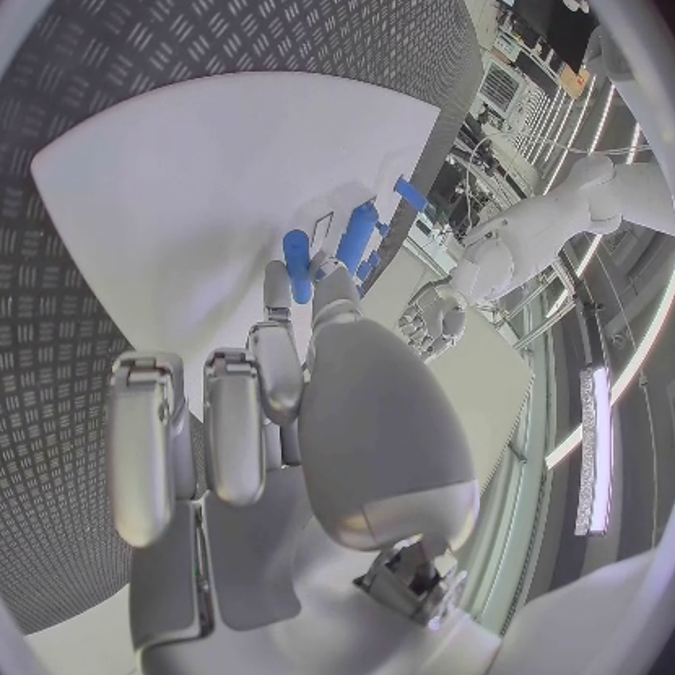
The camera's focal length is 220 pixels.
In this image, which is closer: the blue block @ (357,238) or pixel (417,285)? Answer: blue block @ (357,238)
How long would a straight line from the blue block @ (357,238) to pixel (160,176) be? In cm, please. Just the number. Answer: 14.0
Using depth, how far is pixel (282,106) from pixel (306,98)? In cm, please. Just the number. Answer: 1.6
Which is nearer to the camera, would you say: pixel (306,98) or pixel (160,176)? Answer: pixel (160,176)
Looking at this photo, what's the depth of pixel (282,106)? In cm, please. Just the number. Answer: 7.3
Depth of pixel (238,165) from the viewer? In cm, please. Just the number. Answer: 7.4
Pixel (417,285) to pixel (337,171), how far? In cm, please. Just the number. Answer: 117.5
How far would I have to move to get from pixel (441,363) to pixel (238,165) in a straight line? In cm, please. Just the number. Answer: 118.5
